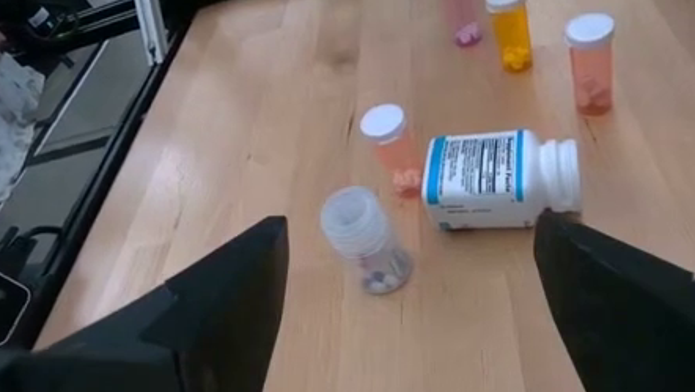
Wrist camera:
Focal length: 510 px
### Tell me how to nudge the arm so it's aiming right at the pink bottle at x=461, y=2. No need to be exact. Reply in plain English.
Centering the claw on the pink bottle at x=461, y=2 means moving it 6 centimeters right and 3 centimeters up.

### What advance is still needed to bring the fingertips level with the white bottle at x=499, y=177? No need to be exact. Reply in plain English.
The remaining forward travel before the fingers are even with the white bottle at x=499, y=177 is 15 centimeters.

### quick check: the small orange bottle at x=590, y=27 left or right of the tool tip
Reply in plain English.
To reach the small orange bottle at x=590, y=27, the hand has to go right.

### Operator check: the white bottle at x=499, y=177 left or right of TCP? Reply in plain English.
Relative to the gripper, the white bottle at x=499, y=177 is on the right.

### What's the straight-line gap from fingertip to the blue label at x=441, y=140? No need to be exact. Reply in plain English.
The straight-line distance between the gripper tips and the blue label at x=441, y=140 is 20 centimeters.

### Camera distance of the pink bottle at x=461, y=2? No need to be exact. Reply in plain English.
Seen from the camera, the pink bottle at x=461, y=2 lies at a depth of 39 centimeters.

